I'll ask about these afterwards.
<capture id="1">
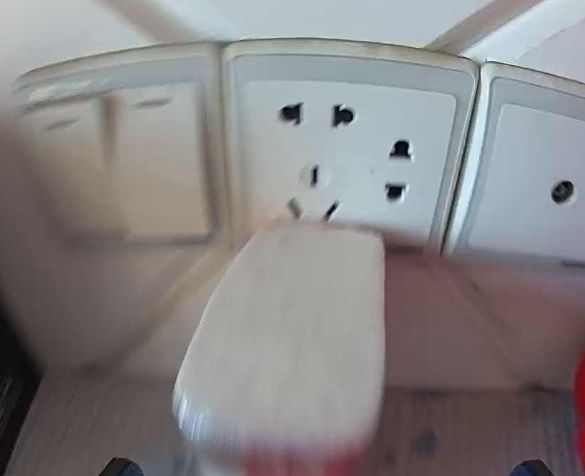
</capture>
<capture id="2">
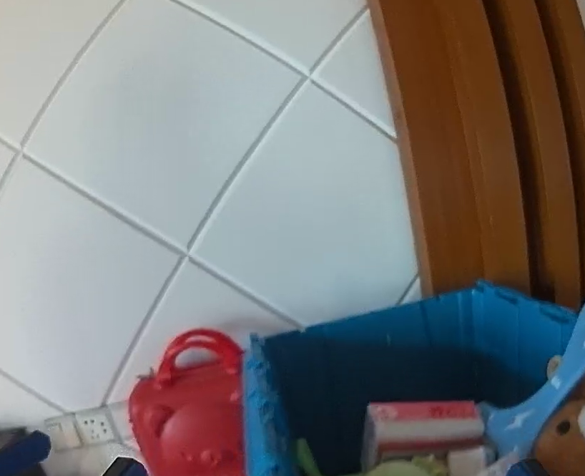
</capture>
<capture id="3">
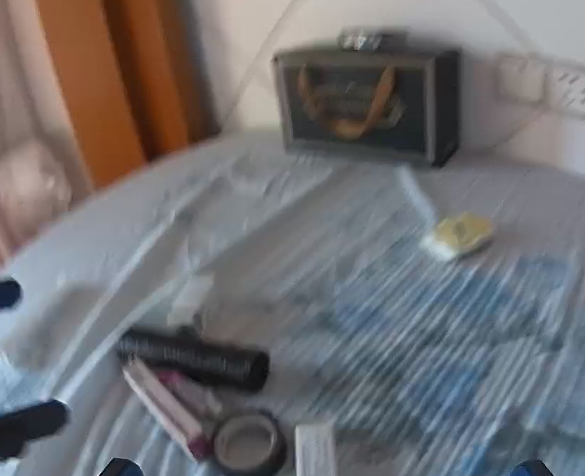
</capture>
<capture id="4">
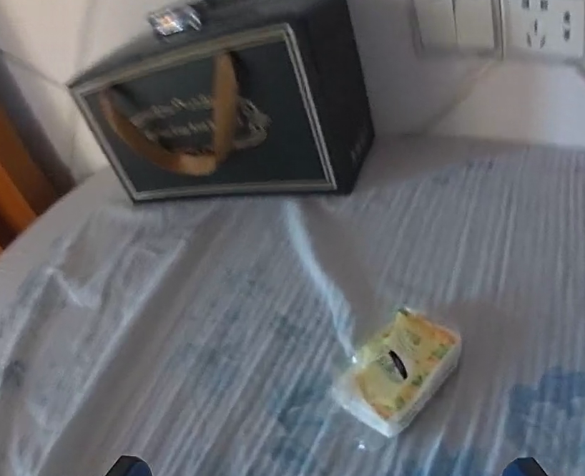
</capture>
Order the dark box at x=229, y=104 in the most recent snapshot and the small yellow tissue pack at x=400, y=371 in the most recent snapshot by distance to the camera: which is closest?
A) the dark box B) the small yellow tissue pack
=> B)
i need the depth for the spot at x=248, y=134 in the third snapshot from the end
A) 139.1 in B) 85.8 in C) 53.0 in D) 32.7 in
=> D)
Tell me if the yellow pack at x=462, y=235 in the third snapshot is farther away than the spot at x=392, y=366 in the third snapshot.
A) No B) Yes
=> B)
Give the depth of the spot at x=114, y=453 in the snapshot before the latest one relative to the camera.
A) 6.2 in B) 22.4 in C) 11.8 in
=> C)
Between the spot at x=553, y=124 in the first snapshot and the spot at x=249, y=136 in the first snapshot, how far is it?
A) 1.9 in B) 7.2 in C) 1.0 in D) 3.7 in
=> D)
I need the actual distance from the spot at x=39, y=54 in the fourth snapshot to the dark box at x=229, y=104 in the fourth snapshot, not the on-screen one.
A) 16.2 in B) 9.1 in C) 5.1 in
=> A)
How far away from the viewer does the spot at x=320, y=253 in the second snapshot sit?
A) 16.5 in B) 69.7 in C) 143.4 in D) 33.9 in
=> D)
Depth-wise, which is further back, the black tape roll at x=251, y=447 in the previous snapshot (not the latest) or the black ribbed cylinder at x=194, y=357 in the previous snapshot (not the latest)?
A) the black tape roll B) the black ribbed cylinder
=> B)
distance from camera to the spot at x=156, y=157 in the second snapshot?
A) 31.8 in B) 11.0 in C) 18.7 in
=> A)
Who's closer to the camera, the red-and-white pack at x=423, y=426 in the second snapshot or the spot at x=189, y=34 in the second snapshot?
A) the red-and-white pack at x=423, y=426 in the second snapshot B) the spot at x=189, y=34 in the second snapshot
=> A)
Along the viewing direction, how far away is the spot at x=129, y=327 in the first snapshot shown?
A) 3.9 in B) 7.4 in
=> B)
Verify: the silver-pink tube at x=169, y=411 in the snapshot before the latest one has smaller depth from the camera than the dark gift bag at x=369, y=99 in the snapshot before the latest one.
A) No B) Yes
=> B)
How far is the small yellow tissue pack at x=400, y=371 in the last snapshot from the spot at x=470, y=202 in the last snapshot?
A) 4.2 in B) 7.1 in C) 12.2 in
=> B)
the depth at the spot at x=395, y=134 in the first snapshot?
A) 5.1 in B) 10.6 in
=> A)
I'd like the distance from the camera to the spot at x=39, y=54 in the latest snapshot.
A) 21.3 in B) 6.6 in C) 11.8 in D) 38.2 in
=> A)
